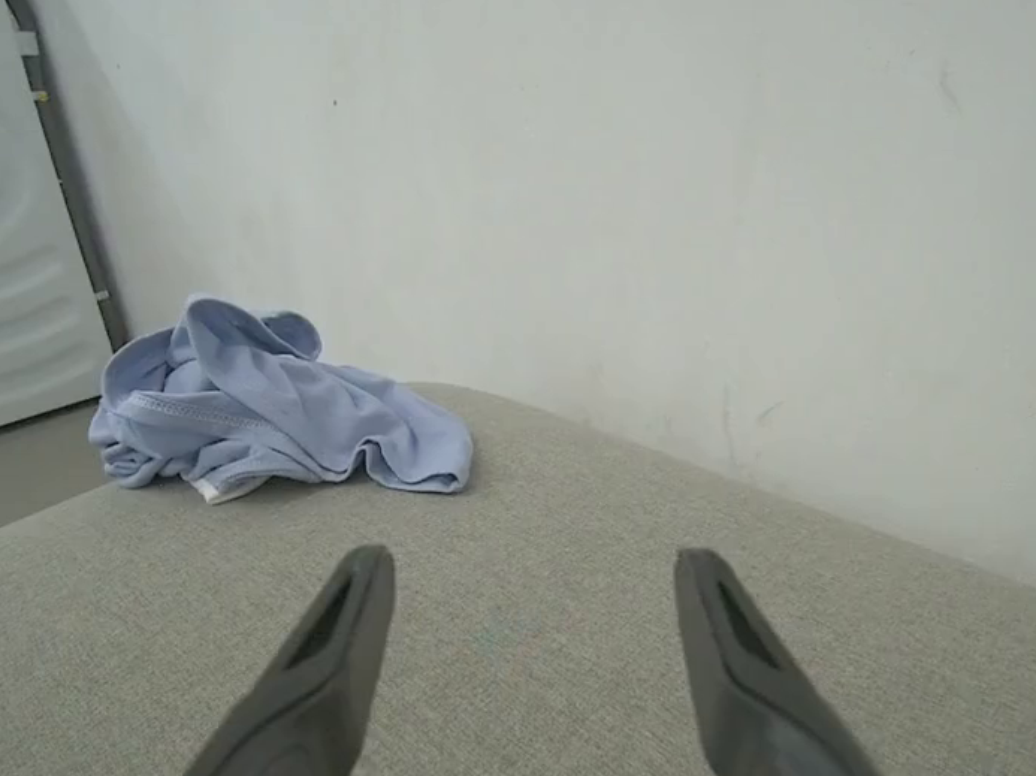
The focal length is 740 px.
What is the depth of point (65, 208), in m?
1.453
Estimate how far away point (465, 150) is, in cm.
71.0
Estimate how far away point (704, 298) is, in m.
0.589
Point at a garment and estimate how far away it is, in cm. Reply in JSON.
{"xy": [259, 401], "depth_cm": 44.5}
